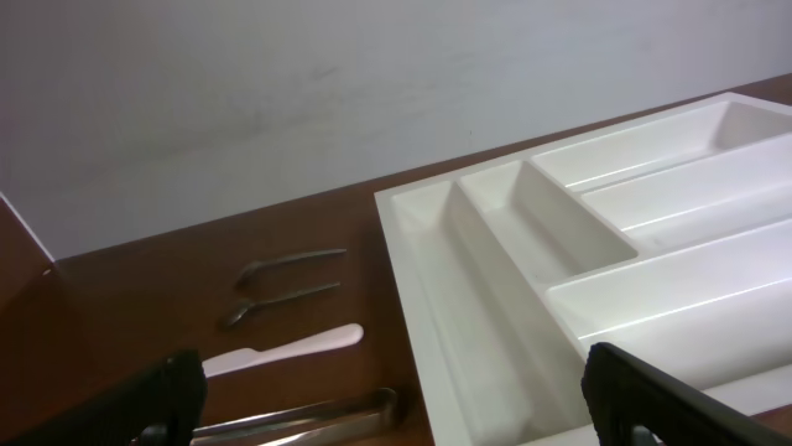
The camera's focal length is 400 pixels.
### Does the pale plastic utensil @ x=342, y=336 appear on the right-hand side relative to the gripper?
no

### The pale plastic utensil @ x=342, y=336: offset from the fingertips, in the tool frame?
left by 4.7 centimetres; down by 16.5 centimetres; forward by 19.5 centimetres

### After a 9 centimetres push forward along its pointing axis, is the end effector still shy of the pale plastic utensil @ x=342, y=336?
yes

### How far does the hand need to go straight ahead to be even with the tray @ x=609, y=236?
20.2 centimetres

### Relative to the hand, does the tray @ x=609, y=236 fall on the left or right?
right

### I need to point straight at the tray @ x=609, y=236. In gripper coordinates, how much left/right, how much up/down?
right by 16.3 centimetres; down by 7.2 centimetres

